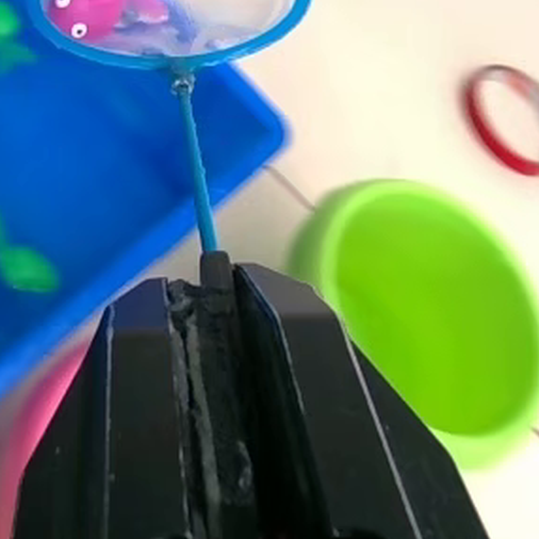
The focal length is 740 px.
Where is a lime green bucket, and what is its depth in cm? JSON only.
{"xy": [430, 293], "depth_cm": 34.1}
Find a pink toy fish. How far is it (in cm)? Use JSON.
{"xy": [91, 0], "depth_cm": 19.9}
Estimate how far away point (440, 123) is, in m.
0.478
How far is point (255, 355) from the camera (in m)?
0.075
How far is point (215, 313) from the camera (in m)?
0.082
